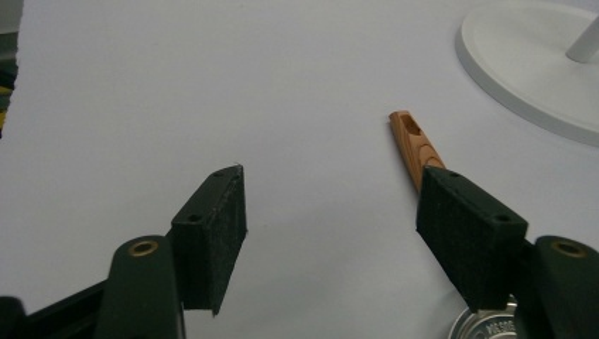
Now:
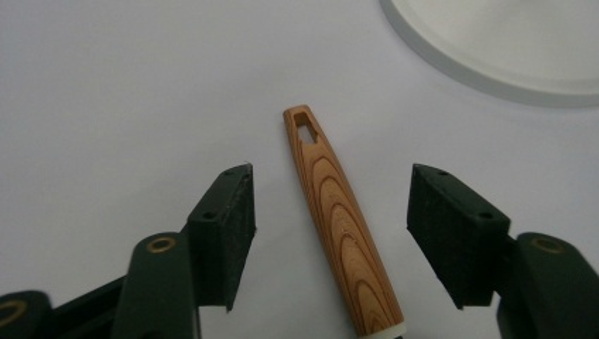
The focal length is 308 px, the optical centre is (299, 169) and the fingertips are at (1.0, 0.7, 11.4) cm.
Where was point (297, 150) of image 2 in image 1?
[404, 139]
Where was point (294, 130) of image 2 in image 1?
[401, 125]
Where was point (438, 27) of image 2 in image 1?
[508, 78]
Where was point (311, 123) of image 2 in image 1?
[414, 122]
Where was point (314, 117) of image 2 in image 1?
[414, 120]
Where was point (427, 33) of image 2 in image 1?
[500, 80]
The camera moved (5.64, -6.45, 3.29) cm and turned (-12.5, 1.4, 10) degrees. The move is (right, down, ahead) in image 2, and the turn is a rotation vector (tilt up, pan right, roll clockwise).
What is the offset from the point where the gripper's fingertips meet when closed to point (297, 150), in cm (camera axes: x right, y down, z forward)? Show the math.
Same point in image 1: (404, 139)
Lens distortion: small
Without the rotation = (404, 139) rotated by (12.5, -1.4, -10) degrees = (388, 51)
Shift in y = 51 - 150 = -99 px
Pixels from centre = 51 - 169 = -118 px
Depth = (focal length * move down - pixels from centre * move ahead) / shift = (308 * (-6.45) - (-118) * 3.29) / (-99) = (-1986.6 - (-388.22)) / (-99) = -1598.38 / (-99) = 16.1 cm
Right of the camera = (x - centre x) * depth / focal length = (297 - 299) * 16.1 / 308 = -0.1 cm
Down from the camera = (y - centre y) * depth / focal length = (150 - 169) * 16.1 / 308 = -1.0 cm
Offset = (right, down, depth) - fingertips = (-0.1, -1.0, 16.1) - (1.0, 0.7, 11.4) = (-1.1, -1.7, 4.7) cm
Between the fingers? no
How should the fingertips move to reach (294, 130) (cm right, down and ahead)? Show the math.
Same point in image 1: (401, 125)
Lens distortion: small
Without the rotation = (401, 125) rotated by (12.5, -1.4, -10) degrees = (383, 36)
Shift in y = 36 - 130 = -94 px
Pixels from centre = 36 - 169 = -133 px
Depth = (focal length * move down - pixels from centre * move ahead) / shift = (308 * (-6.45) - (-133) * 3.29) / (-94) = (-1986.6 - (-437.57)) / (-94) = -1549.03 / (-94) = 16.5 cm
Right of the camera = (x - centre x) * depth / focal length = (294 - 299) * 16.5 / 308 = -0.3 cm
Down from the camera = (y - centre y) * depth / focal length = (130 - 169) * 16.5 / 308 = -2.1 cm
Offset = (right, down, depth) - fingertips = (-0.3, -2.1, 16.5) - (1.0, 0.7, 11.4) = (-1.3, -2.8, 5.1) cm
Between the fingers? no
